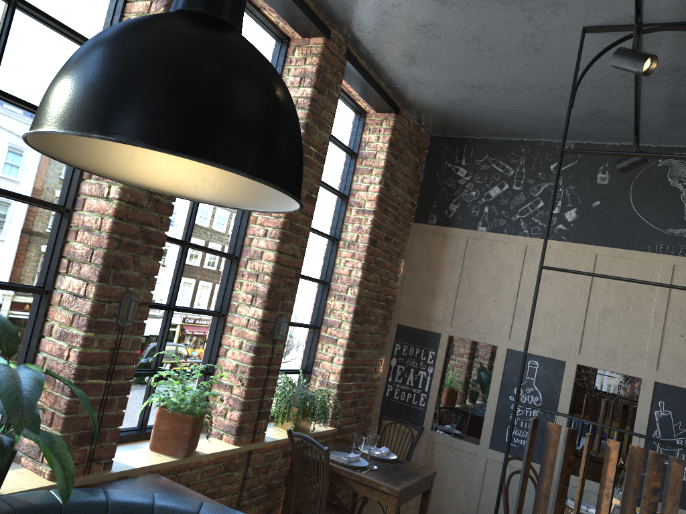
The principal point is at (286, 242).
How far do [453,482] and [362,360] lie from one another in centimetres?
116

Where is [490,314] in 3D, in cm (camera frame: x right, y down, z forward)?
(160, 57, 464)

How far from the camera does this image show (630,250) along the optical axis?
167 inches

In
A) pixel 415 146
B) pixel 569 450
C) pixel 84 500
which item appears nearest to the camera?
pixel 84 500

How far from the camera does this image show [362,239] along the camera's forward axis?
4429 mm

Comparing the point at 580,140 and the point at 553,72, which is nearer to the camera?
the point at 553,72

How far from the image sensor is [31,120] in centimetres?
227

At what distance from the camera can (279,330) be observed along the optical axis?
3389 mm

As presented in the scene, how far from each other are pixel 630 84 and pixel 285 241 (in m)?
2.23

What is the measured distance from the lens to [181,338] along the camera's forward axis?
10.5 ft

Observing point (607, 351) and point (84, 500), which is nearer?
point (84, 500)

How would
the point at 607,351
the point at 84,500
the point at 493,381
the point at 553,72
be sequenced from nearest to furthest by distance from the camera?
the point at 84,500 < the point at 553,72 < the point at 607,351 < the point at 493,381

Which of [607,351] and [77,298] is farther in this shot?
[607,351]

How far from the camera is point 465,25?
321cm

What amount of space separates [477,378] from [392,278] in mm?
1017

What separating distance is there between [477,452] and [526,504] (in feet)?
1.52

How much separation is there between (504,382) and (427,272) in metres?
1.05

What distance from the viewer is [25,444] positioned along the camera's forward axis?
2318 millimetres

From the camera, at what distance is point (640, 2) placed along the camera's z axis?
2439 millimetres

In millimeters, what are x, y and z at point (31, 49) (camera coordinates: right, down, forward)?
(-965, -726, 2224)

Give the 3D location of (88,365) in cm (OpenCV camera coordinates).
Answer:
(-77, 48, 230)

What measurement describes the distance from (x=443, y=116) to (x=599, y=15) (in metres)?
1.85

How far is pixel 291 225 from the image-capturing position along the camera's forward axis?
11.2 ft
